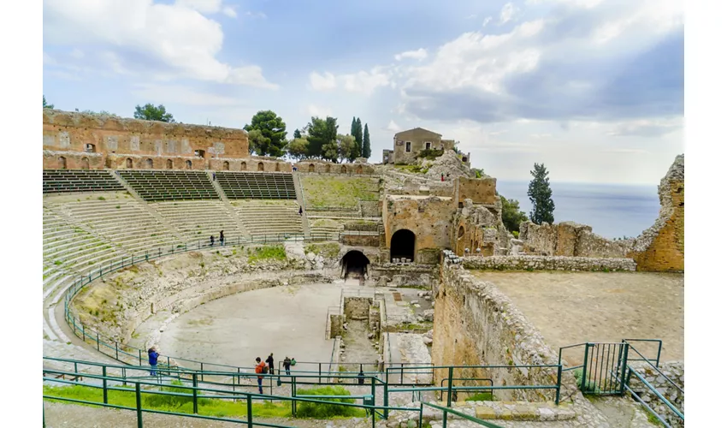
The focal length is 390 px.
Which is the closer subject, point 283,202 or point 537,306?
point 537,306

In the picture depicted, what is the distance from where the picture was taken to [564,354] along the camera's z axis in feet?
18.5

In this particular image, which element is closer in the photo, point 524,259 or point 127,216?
point 524,259

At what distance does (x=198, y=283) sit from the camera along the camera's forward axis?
18.2 m

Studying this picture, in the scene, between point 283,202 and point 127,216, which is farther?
point 283,202

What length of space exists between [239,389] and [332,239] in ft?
47.9

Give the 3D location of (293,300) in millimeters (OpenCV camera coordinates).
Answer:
(-3215, 4003, 17969)

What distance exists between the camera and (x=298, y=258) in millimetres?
21703

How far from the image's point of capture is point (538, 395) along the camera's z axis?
503cm

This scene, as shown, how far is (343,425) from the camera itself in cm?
478

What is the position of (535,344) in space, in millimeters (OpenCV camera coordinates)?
(2400, 1816, 5426)

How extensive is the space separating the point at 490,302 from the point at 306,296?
1295 centimetres

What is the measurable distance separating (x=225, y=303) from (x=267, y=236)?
6861 millimetres

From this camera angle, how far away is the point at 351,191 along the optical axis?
3222cm

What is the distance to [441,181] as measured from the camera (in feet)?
102

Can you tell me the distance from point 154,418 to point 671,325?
26.3 feet

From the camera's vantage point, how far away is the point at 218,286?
18.1m

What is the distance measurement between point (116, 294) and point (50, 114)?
24614mm

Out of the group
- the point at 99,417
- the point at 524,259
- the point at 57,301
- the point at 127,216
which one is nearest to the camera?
the point at 99,417

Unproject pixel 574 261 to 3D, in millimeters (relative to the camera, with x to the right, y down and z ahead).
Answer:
(5212, 1174, 9633)

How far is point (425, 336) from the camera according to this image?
14.0m

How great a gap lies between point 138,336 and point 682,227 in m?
16.1

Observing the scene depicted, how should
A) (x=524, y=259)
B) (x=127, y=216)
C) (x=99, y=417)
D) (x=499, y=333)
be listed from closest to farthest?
(x=99, y=417) < (x=499, y=333) < (x=524, y=259) < (x=127, y=216)
